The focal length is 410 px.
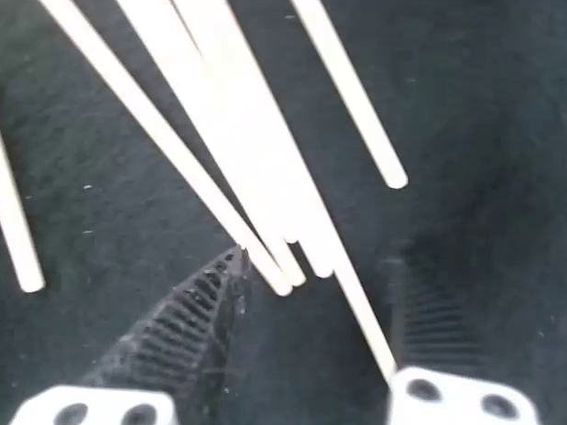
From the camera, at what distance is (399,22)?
13.9cm

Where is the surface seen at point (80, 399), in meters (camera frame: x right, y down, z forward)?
(-0.036, 0.033, 0.075)

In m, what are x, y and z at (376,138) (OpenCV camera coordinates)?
(0.032, -0.026, 0.144)

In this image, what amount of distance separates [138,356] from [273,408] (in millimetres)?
85

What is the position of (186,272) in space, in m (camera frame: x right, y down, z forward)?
(-0.034, 0.021, 0.145)

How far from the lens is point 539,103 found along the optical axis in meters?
0.149

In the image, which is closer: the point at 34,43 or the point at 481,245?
the point at 34,43

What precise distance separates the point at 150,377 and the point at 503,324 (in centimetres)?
13.6

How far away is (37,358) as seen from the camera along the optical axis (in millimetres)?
144

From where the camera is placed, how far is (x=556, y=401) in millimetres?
170

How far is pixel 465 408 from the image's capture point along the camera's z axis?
7.4cm

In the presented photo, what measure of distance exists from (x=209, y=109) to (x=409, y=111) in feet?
0.226

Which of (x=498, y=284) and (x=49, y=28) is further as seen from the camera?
(x=498, y=284)

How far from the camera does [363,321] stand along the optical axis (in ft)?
0.506

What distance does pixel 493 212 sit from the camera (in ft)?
0.504

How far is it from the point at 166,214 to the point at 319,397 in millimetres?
89

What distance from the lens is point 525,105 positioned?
14.9 cm

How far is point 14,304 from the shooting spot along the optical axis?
5.51 inches

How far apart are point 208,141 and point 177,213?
2.7 centimetres

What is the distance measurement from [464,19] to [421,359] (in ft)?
0.379
